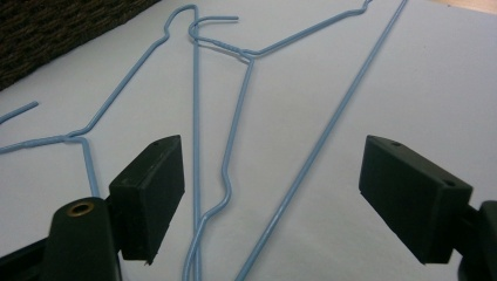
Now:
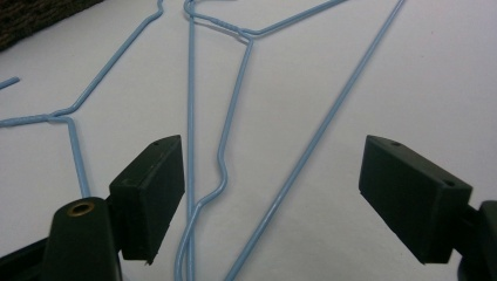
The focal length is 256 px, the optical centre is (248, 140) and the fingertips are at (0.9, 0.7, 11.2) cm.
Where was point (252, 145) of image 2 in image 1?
[254, 159]
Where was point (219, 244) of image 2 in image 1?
[224, 254]
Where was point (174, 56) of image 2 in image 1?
[179, 78]
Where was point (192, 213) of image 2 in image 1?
[198, 225]
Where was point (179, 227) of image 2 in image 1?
[186, 240]
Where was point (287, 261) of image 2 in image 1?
[290, 271]
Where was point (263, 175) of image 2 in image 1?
[265, 187]
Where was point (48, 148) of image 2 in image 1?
[64, 166]
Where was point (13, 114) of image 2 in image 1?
[32, 136]
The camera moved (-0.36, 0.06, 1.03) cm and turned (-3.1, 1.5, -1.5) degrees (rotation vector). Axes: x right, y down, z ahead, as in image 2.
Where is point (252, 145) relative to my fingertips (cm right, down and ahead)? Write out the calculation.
Same point in image 1: (254, 159)
Lens distortion: small
Without the rotation = (254, 159) rotated by (3.1, -1.5, 1.5) degrees = (247, 145)
Parallax in x = 247 - 252 = -5 px, too small to triangulate
Depth by eye: about 18.9 cm
Right of the camera = (x - centre x) * depth / focal length = (252 - 248) * 18.9 / 256 = 0.3 cm
Down from the camera = (y - centre y) * depth / focal length = (145 - 140) * 18.9 / 256 = 0.4 cm
From the fingertips = (right, down, depth) - fingertips = (0.3, 0.4, 18.9) - (0.9, 0.7, 11.2) = (-0.6, -0.3, 7.7) cm
Between the fingers? no
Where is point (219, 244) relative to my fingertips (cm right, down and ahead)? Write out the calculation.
Same point in image 1: (224, 254)
Lens distortion: small
Without the rotation = (224, 254) rotated by (3.1, -1.5, 1.5) degrees = (215, 237)
Parallax in y = 237 - 244 = -7 px, too small to triangulate
Depth by eye: about 15.4 cm
Right of the camera = (x - centre x) * depth / focal length = (219 - 248) * 15.4 / 256 = -1.7 cm
Down from the camera = (y - centre y) * depth / focal length = (244 - 140) * 15.4 / 256 = 6.3 cm
From the fingertips = (right, down, depth) - fingertips = (-1.7, 6.3, 15.4) - (0.9, 0.7, 11.2) = (-2.6, 5.6, 4.2) cm
Between the fingers? no
